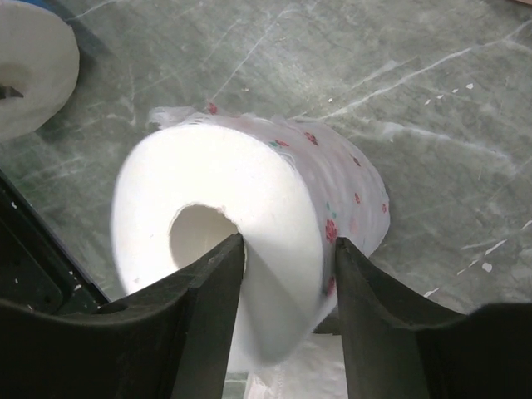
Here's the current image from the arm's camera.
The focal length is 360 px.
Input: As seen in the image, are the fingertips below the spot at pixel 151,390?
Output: No.
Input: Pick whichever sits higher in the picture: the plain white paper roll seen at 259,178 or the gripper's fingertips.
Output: In the picture, the plain white paper roll seen at 259,178 appears higher than the gripper's fingertips.
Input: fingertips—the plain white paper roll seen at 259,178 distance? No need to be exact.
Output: Estimated at 0.03 meters.
